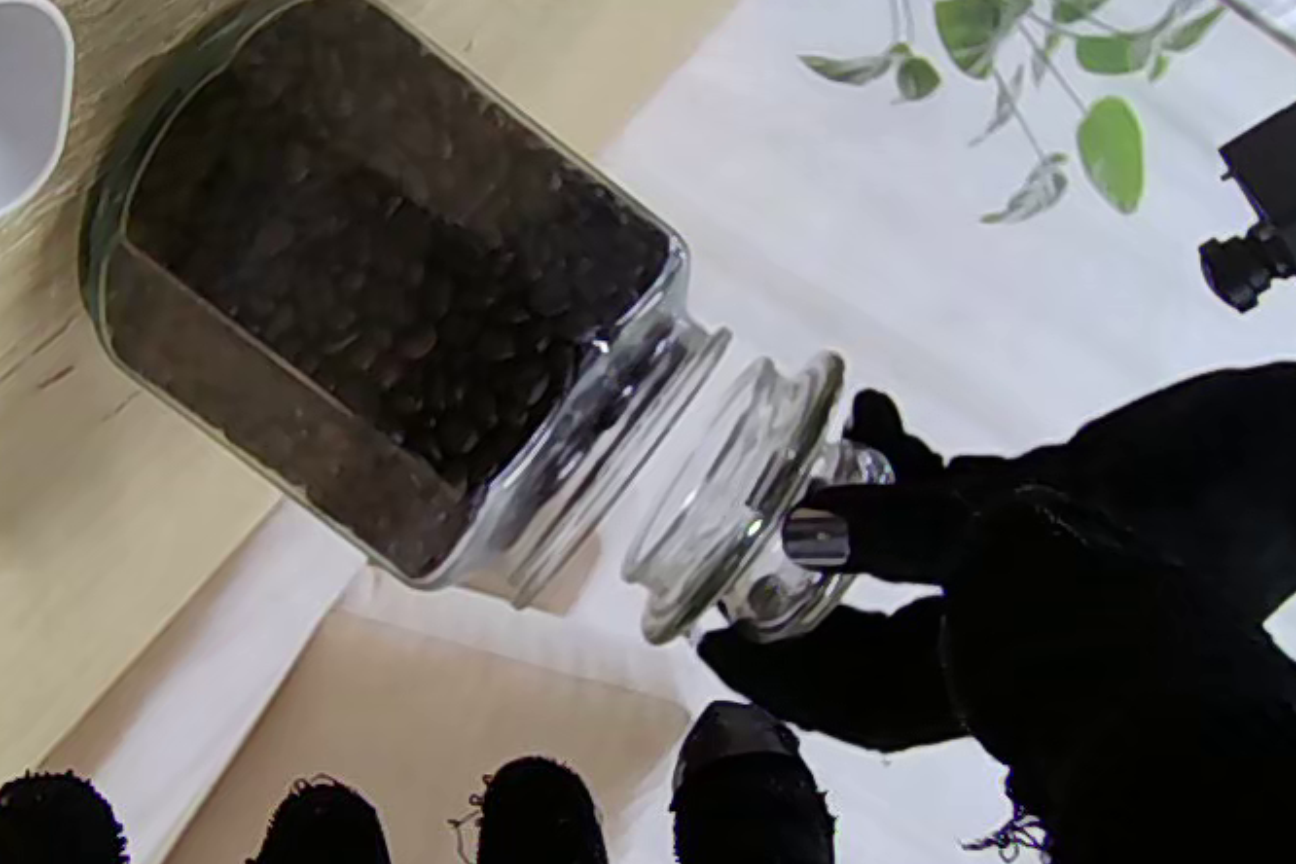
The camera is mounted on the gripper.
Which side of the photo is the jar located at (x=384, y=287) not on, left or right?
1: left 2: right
2
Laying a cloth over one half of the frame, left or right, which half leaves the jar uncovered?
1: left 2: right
2
